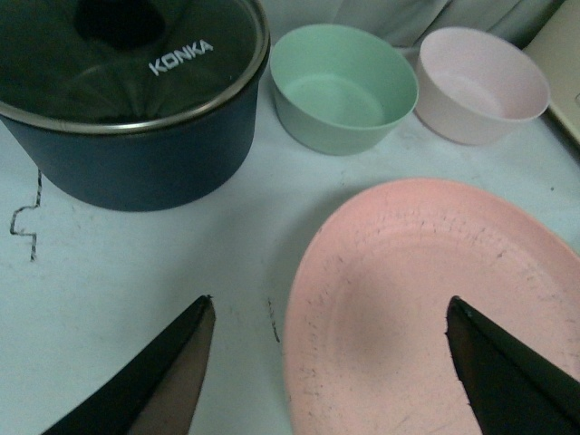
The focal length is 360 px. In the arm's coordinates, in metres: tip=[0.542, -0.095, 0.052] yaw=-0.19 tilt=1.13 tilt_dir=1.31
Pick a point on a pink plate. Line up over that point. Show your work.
Pink plate: at (409, 271)
Where the gripper would land: (268, 383)
Error right in the picture ≈ 0.090 m
Error up in the picture ≈ 0.071 m
Picture right, in the arm's axes = (cos(yaw), sin(yaw)) = (cos(-0.19), sin(-0.19)) = (0.982, -0.189)
Picture up, in the arm's axes = (-sin(yaw), cos(yaw)) = (0.189, 0.982)
Move = error right · picture right + error up · picture up = 0.090 · (0.982, -0.189) + 0.071 · (0.189, 0.982) = (0.102, 0.053) m
Goal = tip + move = (0.542, -0.095) + (0.102, 0.053) = (0.644, -0.042) m
Distance to move = √(0.102² + 0.053²) = 0.115 m
Lined up before moving (within 0.02 m)? 0.115 ≥ 0.02, so no
